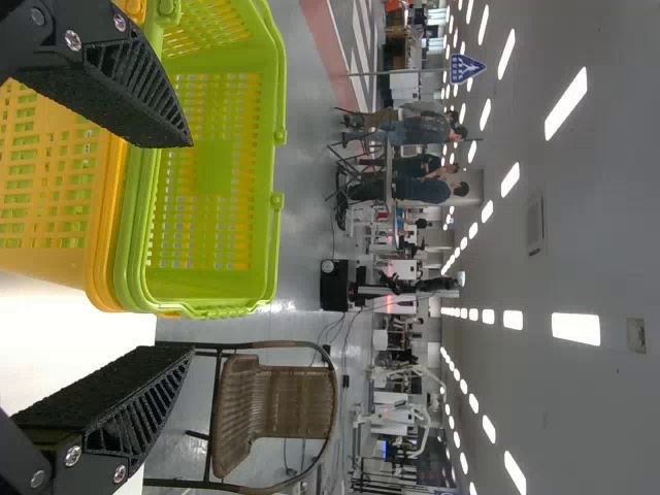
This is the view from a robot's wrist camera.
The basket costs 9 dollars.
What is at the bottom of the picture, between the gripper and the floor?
It is a brown woven chair with a dark frame.

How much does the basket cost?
The basket costs 9 dollars.

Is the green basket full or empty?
Empty

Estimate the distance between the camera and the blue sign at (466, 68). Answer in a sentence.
The blue sign at (466, 68) sits about 584 centimetres away.

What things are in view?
There are plastic baskets, a woven chair, gripper fingers, several people, a blue sign, robotic equipment and ceiling lights.

